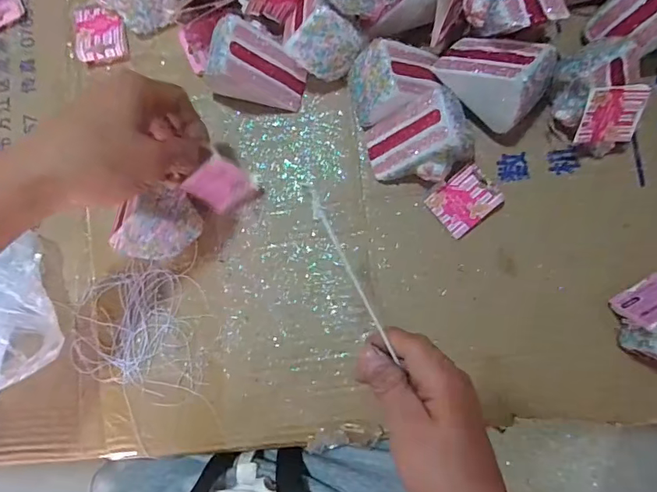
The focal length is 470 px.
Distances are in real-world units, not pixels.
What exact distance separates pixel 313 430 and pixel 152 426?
148 mm

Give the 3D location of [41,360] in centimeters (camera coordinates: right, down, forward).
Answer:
(-25.7, 10.3, 42.5)

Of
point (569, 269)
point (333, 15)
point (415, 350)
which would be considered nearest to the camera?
point (415, 350)

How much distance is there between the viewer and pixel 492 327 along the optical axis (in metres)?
0.420

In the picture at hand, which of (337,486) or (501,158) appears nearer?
(337,486)

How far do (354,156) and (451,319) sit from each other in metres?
0.173

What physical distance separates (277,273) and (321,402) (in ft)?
0.402

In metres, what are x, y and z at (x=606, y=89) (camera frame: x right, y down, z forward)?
(0.221, -0.124, 0.376)

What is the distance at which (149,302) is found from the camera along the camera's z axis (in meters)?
0.444

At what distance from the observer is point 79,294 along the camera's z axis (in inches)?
18.07

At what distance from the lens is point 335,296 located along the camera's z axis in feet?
1.414

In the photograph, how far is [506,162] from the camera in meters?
0.435

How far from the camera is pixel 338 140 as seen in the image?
1.465 ft

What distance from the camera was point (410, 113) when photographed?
402mm

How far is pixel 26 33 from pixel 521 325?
1.848 ft

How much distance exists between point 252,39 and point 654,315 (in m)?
0.398

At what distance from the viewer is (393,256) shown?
0.434 m

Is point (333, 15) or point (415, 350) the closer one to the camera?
point (415, 350)

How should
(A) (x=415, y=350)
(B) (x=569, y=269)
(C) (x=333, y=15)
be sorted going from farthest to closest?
(B) (x=569, y=269)
(C) (x=333, y=15)
(A) (x=415, y=350)

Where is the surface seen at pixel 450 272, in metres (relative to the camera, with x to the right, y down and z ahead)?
(0.110, 0.023, 0.426)

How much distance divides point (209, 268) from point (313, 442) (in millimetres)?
182

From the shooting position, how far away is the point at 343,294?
1.410 feet

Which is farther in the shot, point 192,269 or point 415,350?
point 192,269
